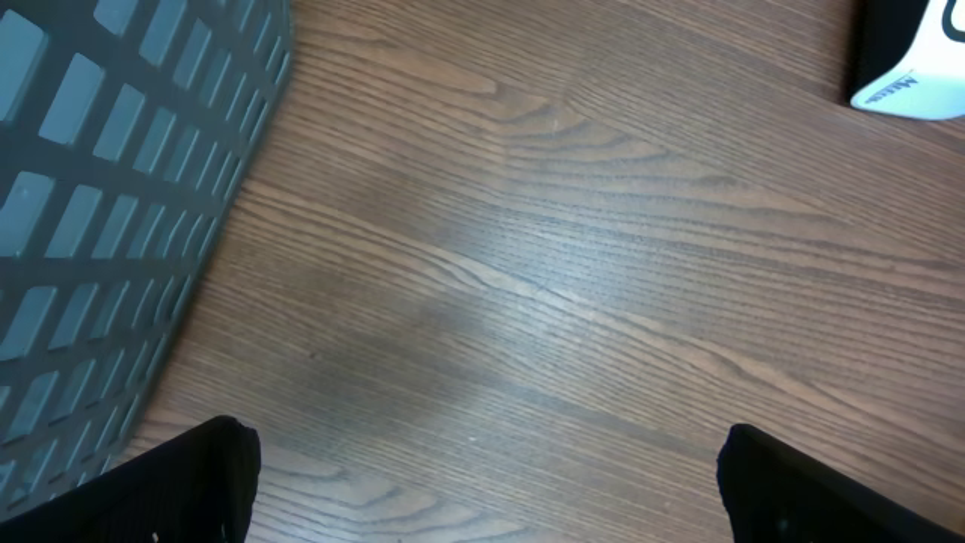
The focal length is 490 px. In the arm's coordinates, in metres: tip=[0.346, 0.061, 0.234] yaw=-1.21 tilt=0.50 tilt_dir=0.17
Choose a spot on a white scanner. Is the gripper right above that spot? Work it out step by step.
White scanner: pixel (912, 68)
Going straight down, the gripper lands at: (446, 333)
Offset right in the image ~ 0.298 m
Offset up in the image ~ 0.175 m
Image right, in the arm's axes = (cos(yaw), sin(yaw)) = (cos(-1.21), sin(-1.21)) = (0.353, -0.936)
Image up, in the arm's axes = (-sin(yaw), cos(yaw)) = (0.936, 0.353)
Move = offset right * image right + offset up * image up = 0.298 * (0.353, -0.936) + 0.175 * (0.936, 0.353) = (0.269, -0.217) m
Target = tip + move = (0.346, 0.061) + (0.269, -0.217) = (0.615, -0.156) m
Distance to move = sqrt(0.269**2 + (-0.217)**2) = 0.346 m
Lined up (within 0.02 m)? 0.346 >= 0.02, so no
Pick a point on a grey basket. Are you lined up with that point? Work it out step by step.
Grey basket: pixel (106, 198)
Going straight down, the gripper lands at: (446, 333)
Offset right in the image ~ -0.126 m
Offset up in the image ~ 0.062 m
Image right, in the arm's axes = (cos(yaw), sin(yaw)) = (cos(-1.21), sin(-1.21)) = (0.353, -0.936)
Image up, in the arm's axes = (-sin(yaw), cos(yaw)) = (0.936, 0.353)
Move = offset right * image right + offset up * image up = -0.126 * (0.353, -0.936) + 0.062 * (0.936, 0.353) = (0.014, 0.140) m
Target = tip + move = (0.346, 0.061) + (0.014, 0.140) = (0.360, 0.201) m
Distance to move = sqrt(0.014**2 + 0.140**2) = 0.141 m
Lined up (within 0.02 m)? 0.141 >= 0.02, so no
